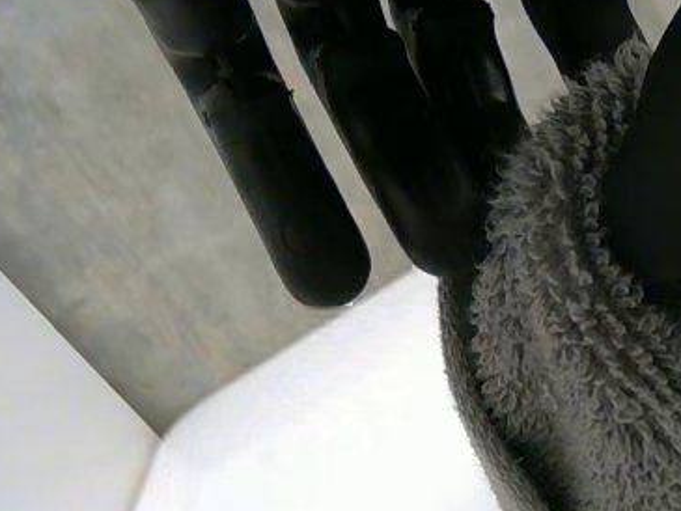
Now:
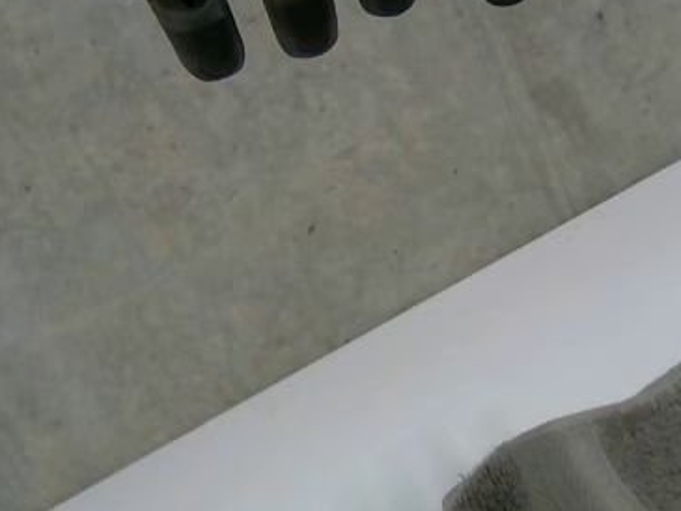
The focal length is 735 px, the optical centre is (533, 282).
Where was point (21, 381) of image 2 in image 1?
[194, 282]
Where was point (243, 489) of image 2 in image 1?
[381, 364]
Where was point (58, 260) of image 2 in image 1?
[214, 180]
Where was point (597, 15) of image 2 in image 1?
out of view
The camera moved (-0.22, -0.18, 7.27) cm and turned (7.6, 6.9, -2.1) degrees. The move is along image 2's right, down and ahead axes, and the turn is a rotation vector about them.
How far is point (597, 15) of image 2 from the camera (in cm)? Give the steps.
In image 1: out of view, so can't triangulate
Depth ≈ 65.1 cm
